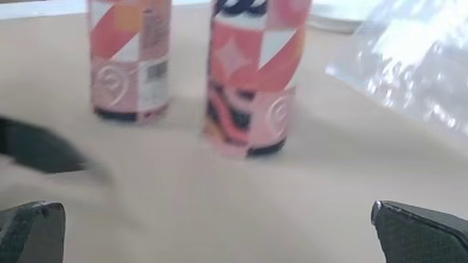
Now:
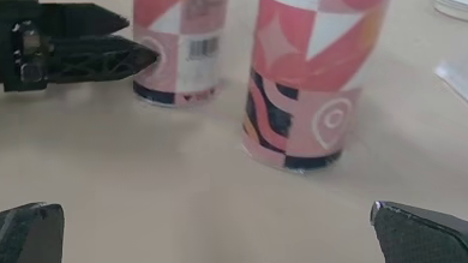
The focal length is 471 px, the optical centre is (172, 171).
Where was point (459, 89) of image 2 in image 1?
[347, 83]
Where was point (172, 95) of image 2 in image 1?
[134, 114]
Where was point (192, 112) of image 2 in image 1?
[154, 126]
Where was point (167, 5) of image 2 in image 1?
[126, 38]
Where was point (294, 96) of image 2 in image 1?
[251, 98]
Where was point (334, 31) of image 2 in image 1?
[277, 45]
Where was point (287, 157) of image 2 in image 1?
[249, 148]
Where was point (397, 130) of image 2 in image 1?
[316, 118]
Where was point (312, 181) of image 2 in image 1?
[268, 165]
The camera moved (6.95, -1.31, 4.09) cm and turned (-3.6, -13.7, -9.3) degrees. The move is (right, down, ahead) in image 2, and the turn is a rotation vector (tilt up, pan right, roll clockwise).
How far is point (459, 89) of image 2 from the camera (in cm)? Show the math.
Same point in image 1: (347, 83)
Lens distortion: small
Without the rotation = (347, 83) rotated by (3.6, 13.7, 9.3) degrees = (511, 82)
Disparity in x = 511 - 459 = 52 px
Pixels from centre = 511 - 172 = 339 px
Depth = (focal length * move right - pixels from centre * move ahead) / disparity = (471 * 6.95 - 339 * 4.09) / 52 = (3273.45 - 1386.51) / 52 = 1886.94 / 52 = 36.3 cm
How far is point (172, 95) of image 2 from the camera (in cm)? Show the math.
Same point in image 1: (134, 114)
Lens distortion: small
Without the rotation = (134, 114) rotated by (3.6, 13.7, 9.3) degrees = (260, 87)
Disparity in x = 260 - 172 = 88 px
Pixels from centre = 260 - 172 = 88 px
Depth = (focal length * move right - pixels from centre * move ahead) / disparity = (471 * 6.95 - 88 * 4.09) / 88 = (3273.45 - 359.92) / 88 = 2913.53 / 88 = 33.1 cm
